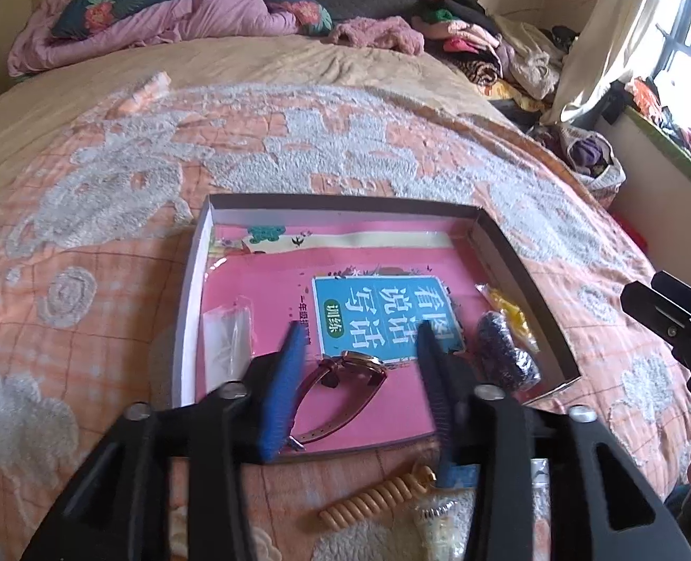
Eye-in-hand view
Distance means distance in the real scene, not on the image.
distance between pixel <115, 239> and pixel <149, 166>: 5.5 in
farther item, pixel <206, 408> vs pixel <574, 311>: pixel <574, 311>
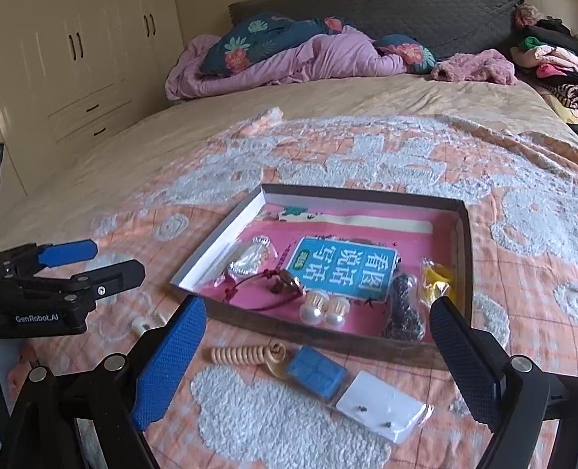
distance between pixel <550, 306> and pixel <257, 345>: 12.3 in
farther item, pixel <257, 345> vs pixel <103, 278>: pixel <257, 345>
